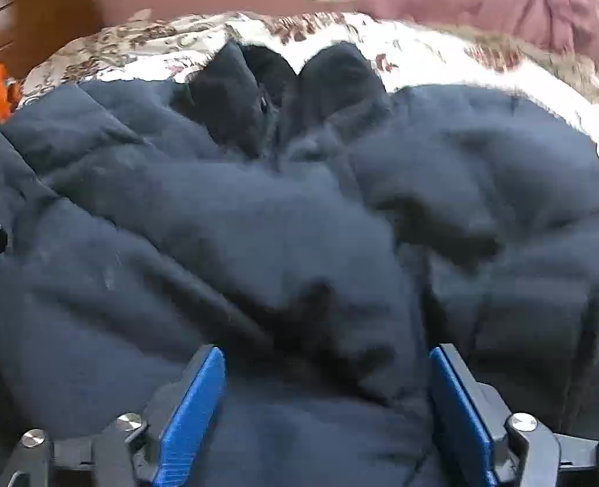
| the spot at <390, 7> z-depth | 81 centimeters |
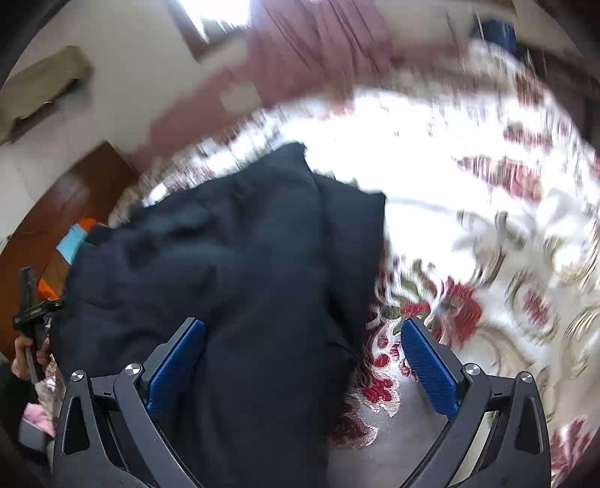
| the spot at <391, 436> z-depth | 7 centimeters |
